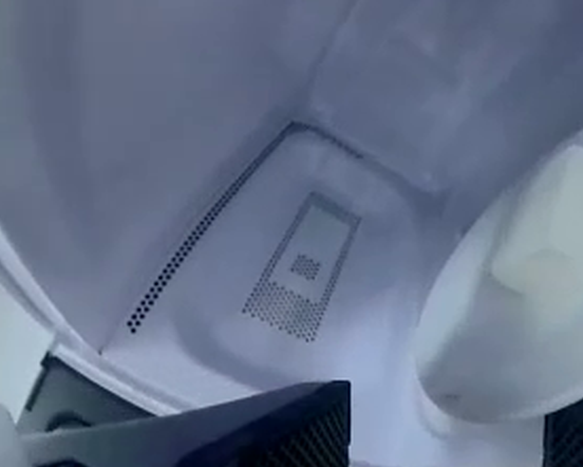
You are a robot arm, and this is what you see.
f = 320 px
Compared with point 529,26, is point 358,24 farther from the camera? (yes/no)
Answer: Yes.
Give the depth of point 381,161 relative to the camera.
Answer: Approximately 13 inches.
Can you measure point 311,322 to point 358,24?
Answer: Approximately 9 inches.
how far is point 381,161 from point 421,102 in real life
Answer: Approximately 3 inches.
